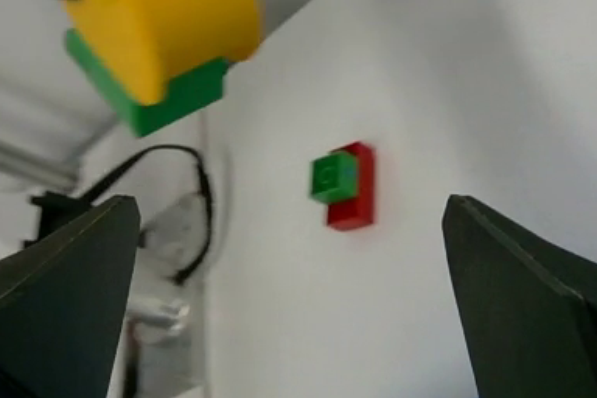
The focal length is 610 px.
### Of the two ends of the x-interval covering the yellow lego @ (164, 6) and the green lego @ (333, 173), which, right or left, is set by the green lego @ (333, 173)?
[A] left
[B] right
B

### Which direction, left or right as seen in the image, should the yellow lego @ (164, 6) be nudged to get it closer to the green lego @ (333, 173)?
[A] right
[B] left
A

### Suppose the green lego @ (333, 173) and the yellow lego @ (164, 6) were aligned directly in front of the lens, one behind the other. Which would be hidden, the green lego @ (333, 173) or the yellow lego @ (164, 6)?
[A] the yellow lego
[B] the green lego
B

